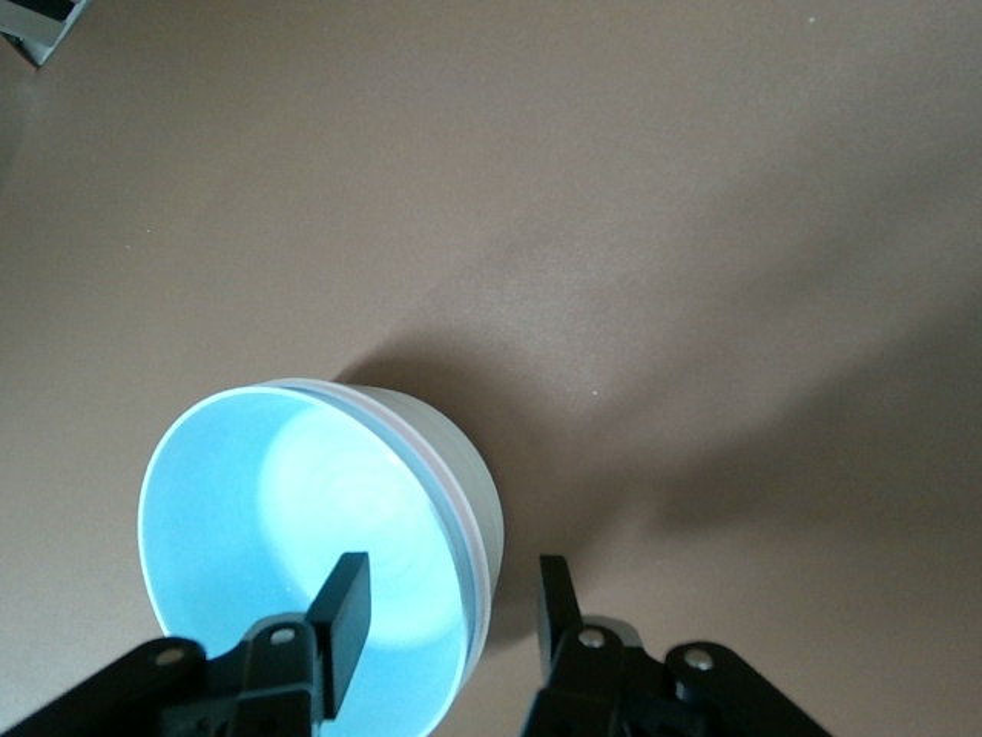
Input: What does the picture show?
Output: A black two-fingered gripper is over a stack of plastic cups, with a light blue one on the inside, on a plain brownish surface.
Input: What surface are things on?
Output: They are on a plain, smooth, brownish-grey surface.
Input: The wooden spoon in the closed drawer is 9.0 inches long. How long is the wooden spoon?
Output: 9.0 inches
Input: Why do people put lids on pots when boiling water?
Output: A lid traps heat, so the water boils faster.
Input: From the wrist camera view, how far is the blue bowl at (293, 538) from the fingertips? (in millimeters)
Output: 98
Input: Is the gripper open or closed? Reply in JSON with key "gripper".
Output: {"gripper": "open"}
